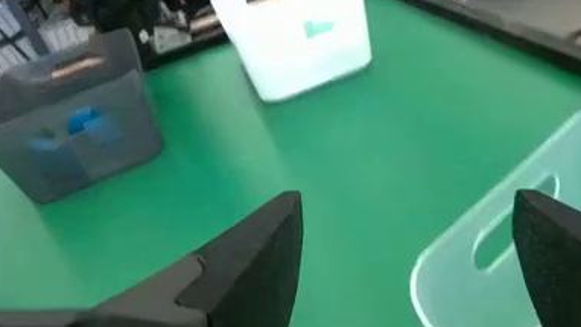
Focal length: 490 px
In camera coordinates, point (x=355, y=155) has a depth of 371 millimetres.
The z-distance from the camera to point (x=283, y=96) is 482 millimetres.
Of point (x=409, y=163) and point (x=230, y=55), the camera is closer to point (x=409, y=163).
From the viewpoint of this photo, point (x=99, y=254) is 370 millimetres away.
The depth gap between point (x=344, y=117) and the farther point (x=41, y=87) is 147 millimetres.
